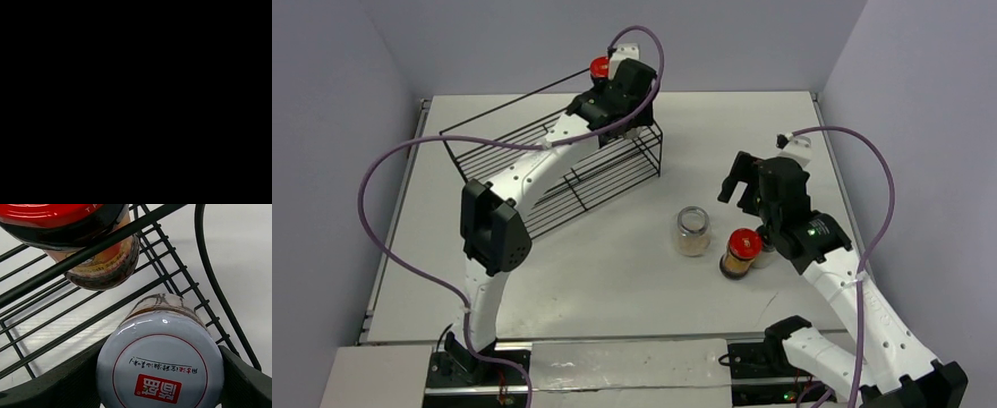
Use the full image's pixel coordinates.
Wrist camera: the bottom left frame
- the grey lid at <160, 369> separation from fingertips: 3.6 centimeters
